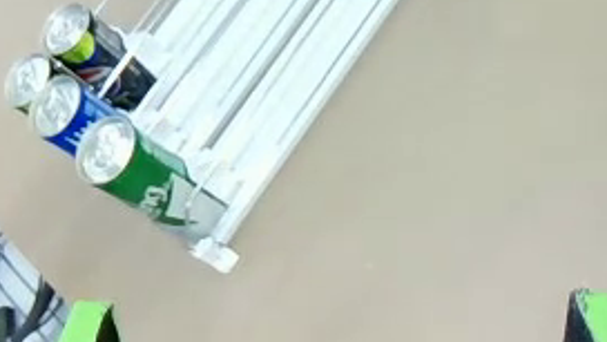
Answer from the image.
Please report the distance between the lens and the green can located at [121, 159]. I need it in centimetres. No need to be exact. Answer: 55
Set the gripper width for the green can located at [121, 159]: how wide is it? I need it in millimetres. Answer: 48
